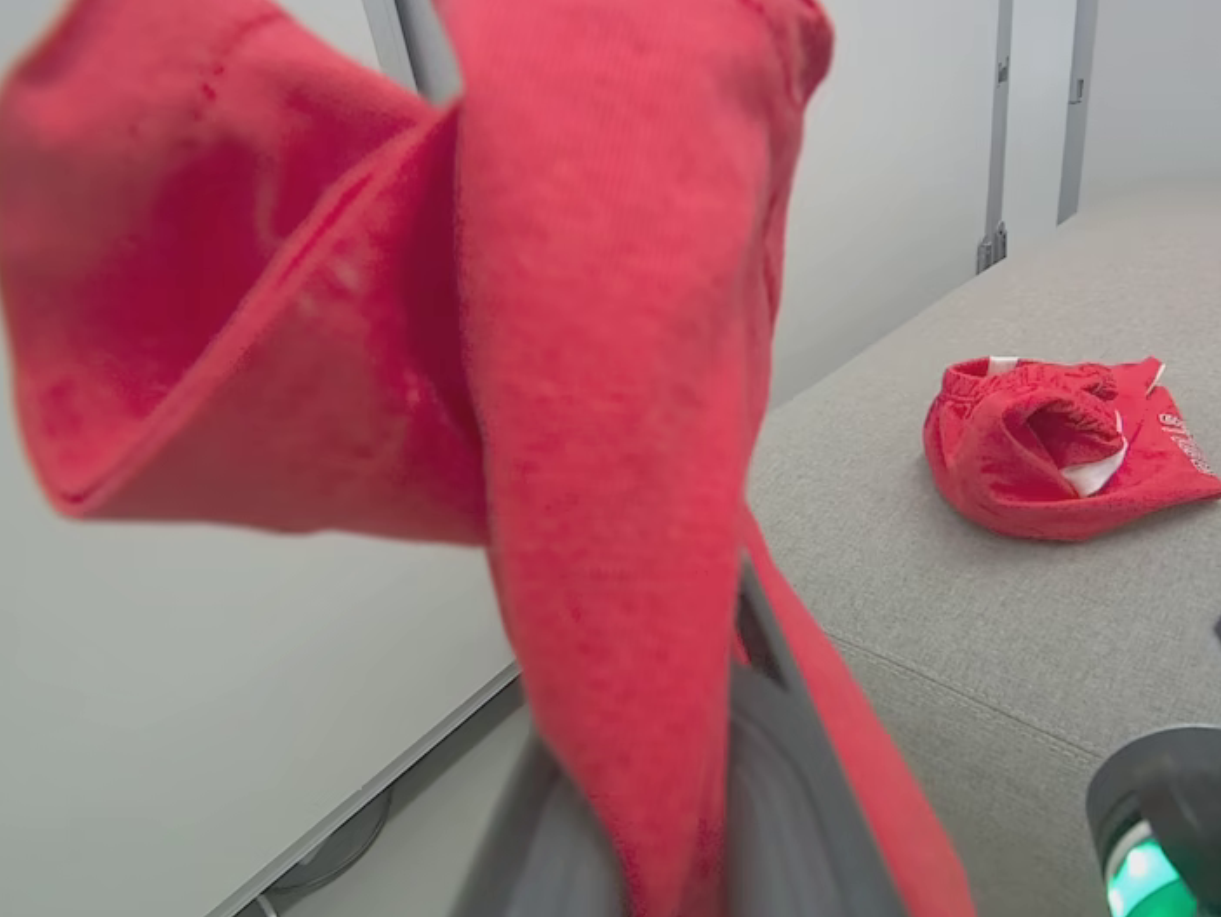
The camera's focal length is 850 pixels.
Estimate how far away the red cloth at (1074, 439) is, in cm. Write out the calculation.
Actual size: about 9.6 cm
Edges: (1074, 366), (1074, 540)
Size in pixels = 540 - 366 = 174 px
Depth = focal length * actual size / size in pixels = 850 * 9.6 / 174 = 46.9 cm
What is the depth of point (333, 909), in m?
0.76
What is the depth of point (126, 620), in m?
0.58
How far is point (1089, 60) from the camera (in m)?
1.27
